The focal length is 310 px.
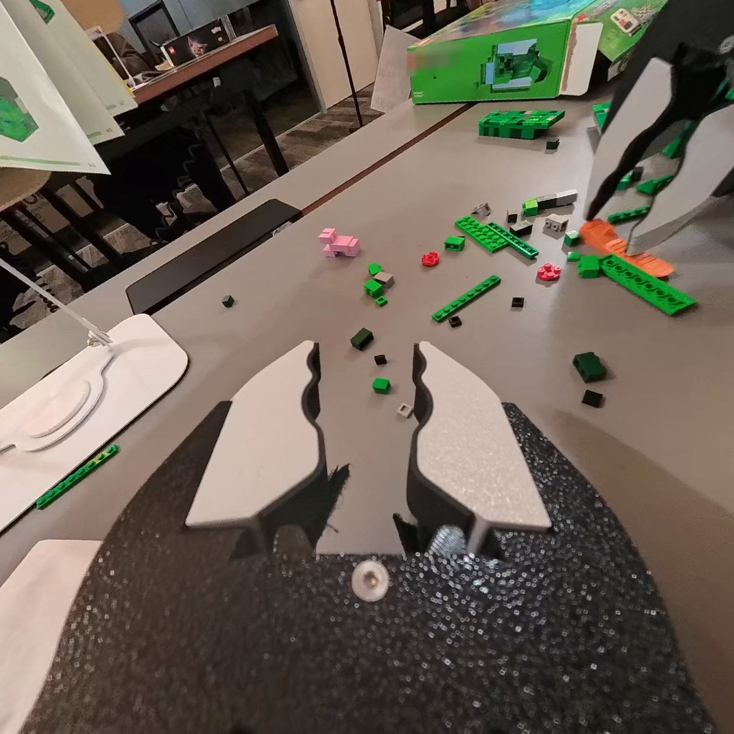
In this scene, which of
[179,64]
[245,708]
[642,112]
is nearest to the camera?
[245,708]

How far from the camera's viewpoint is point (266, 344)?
0.28 m

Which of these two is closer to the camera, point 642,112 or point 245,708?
point 245,708

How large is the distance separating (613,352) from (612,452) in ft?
0.22

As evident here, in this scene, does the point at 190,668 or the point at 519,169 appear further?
the point at 519,169

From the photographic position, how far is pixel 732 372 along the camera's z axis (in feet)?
0.54

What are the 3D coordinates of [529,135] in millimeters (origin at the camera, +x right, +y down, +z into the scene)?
(197, -282, 374)

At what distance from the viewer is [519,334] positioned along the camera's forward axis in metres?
0.21

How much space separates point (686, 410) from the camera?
16.0 cm

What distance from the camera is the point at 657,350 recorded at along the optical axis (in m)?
0.18

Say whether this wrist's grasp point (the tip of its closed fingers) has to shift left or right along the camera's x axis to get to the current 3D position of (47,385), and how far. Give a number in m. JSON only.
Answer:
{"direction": "left", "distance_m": 0.341}

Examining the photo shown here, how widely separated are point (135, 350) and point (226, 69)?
4.989 feet

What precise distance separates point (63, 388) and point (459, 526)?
402mm

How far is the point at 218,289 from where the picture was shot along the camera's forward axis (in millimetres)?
365

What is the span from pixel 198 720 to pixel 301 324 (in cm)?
26.5

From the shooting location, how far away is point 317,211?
0.42 metres

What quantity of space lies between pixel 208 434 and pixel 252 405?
0.01 meters

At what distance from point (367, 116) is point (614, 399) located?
147.72 inches

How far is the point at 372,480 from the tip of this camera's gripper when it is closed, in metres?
0.09

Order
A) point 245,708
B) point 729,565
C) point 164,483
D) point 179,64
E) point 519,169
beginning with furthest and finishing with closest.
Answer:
point 179,64, point 519,169, point 729,565, point 164,483, point 245,708

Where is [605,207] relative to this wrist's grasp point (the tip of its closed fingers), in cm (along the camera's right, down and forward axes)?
(20.8, -13.0, 12.5)

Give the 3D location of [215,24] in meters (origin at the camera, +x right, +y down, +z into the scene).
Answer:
(-0.653, -1.472, 1.324)

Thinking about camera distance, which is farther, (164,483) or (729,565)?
(729,565)

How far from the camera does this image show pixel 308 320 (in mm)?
287

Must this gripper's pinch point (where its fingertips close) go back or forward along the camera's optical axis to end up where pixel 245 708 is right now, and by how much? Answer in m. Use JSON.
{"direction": "back", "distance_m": 0.106}

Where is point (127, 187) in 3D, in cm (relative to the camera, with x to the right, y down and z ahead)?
(-117.6, -88.3, 151.2)

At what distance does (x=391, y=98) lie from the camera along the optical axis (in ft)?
7.59
